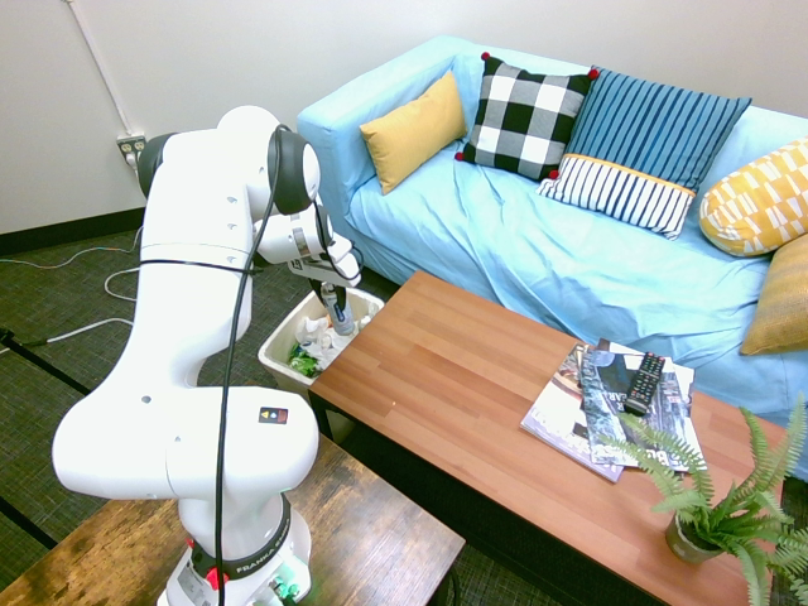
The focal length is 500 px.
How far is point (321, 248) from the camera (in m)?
1.02
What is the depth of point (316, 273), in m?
1.19
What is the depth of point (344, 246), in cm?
111.3
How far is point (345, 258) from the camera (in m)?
1.12
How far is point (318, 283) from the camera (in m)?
1.23
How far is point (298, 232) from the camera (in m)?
0.98
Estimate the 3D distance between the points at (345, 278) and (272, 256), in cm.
19.5
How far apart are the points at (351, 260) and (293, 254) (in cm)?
16.3
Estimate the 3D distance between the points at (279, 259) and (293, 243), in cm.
4.8
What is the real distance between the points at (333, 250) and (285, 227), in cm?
14.4
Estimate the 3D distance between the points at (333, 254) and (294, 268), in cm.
17.3
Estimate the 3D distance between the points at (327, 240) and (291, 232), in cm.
7.3
